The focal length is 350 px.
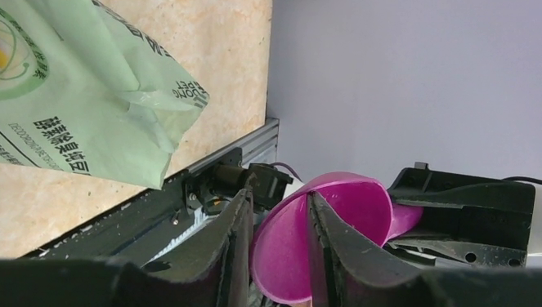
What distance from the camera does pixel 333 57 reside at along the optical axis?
0.84 m

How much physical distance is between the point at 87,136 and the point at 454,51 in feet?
2.48

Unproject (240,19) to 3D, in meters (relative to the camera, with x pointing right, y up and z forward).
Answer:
(-0.058, 0.258, 0.677)

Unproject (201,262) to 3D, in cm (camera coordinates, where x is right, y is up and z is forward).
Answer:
(-1.5, -2.3, 7.6)

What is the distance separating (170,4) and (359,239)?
49.4 cm

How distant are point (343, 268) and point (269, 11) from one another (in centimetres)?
78.4

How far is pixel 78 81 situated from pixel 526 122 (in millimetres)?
841

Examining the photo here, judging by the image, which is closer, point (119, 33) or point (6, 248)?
point (119, 33)

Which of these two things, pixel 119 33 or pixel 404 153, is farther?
pixel 404 153

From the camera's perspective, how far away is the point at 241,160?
0.79 meters

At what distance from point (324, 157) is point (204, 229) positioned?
2.797ft

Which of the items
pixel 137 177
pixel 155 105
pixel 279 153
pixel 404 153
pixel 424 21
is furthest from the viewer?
pixel 279 153

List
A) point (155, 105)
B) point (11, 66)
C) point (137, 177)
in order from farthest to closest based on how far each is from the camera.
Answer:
point (137, 177), point (155, 105), point (11, 66)

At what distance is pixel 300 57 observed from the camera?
0.88m

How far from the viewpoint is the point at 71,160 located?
0.757ft

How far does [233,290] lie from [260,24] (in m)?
0.74

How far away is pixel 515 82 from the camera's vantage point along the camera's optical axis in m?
0.71

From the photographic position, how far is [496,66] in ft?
2.35

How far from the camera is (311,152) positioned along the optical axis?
0.94 meters

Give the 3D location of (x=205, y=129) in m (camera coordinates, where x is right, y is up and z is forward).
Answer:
(-0.118, 0.044, 0.645)

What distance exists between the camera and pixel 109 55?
0.15 m

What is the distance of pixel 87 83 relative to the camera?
0.17 m

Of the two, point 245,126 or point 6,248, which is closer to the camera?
point 6,248
